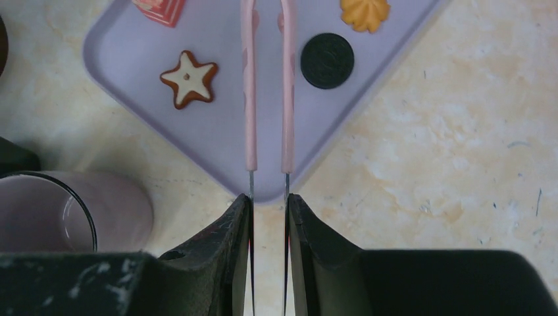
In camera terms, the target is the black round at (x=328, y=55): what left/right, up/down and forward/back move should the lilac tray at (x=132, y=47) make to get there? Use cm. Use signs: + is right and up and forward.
(+17.3, -1.2, -1.2)
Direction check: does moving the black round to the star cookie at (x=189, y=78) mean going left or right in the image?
left
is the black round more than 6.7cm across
no
